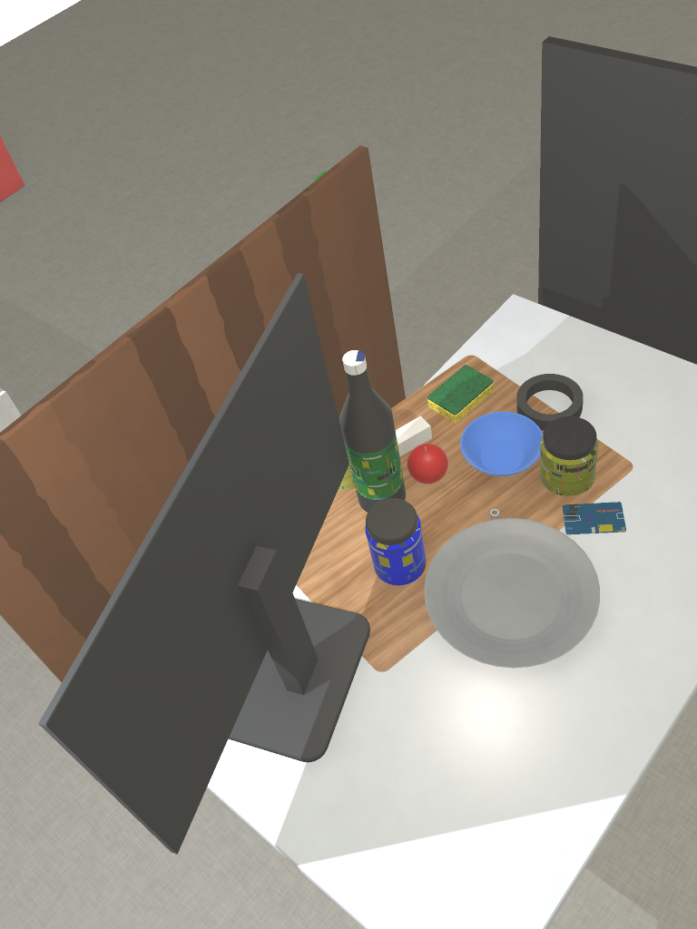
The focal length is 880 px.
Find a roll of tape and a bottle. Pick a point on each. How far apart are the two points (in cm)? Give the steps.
Roll of tape: at (549, 384), depth ≈ 146.8 cm
Bottle: at (369, 437), depth ≈ 122.8 cm
Difference across the image ≈ 31.9 cm
Depth difference = 146.8 - 122.8 = 24.0 cm
Straight-line distance = √(difference across the image² + depth difference²) = √(31.9² + 24.0²) = 39.9 cm
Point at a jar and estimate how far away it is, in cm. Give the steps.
Pixel: (396, 542)
Opposite edges: (370, 547), (422, 535)
Span in the image = √((422 - 370)² + (547 - 535)²) = 53 px
Real span ≈ 7.4 cm
Distance = focal length × real span / span in the image = 880 × 7.4 / 53 = 122.9 cm
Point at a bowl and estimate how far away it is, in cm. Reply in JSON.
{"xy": [501, 444], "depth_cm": 141.6}
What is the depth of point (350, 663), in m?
1.205
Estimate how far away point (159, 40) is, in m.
4.779
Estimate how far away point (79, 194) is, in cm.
390.2
